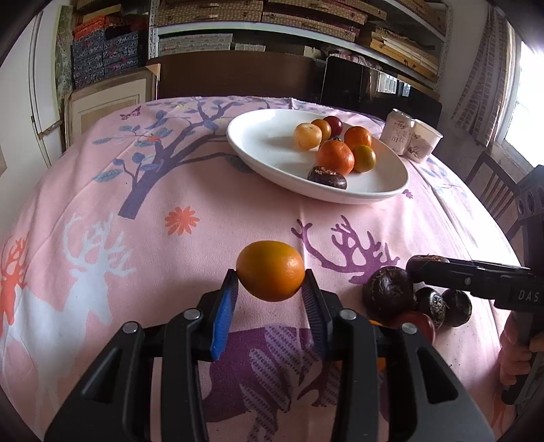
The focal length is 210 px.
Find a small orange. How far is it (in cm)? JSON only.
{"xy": [269, 267], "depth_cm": 10.2}
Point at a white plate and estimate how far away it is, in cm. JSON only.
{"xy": [259, 135], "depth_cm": 29.2}
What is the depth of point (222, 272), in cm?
14.6
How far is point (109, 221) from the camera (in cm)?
16.0
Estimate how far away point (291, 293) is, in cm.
10.7
